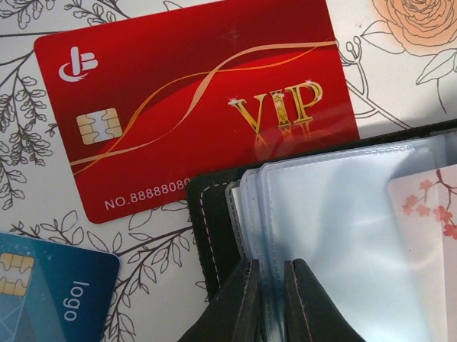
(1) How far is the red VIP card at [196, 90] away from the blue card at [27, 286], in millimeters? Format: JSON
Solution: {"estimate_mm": 72}
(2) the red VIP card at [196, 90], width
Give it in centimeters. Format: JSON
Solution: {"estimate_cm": 4.8}
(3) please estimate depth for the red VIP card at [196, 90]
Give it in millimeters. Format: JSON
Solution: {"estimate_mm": 97}
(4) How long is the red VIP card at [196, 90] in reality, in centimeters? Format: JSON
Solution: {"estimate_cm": 8.5}
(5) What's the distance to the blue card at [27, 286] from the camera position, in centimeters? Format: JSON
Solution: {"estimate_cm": 9.0}
